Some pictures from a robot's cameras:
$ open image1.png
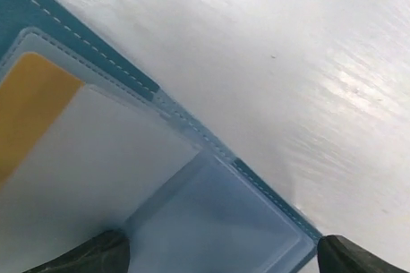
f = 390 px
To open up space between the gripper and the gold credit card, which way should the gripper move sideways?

right

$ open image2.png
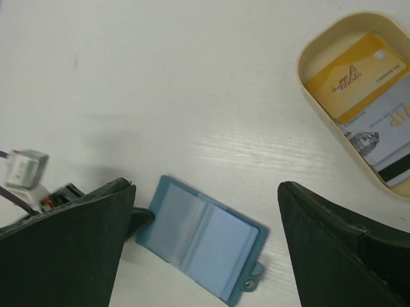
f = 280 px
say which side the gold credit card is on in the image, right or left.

right

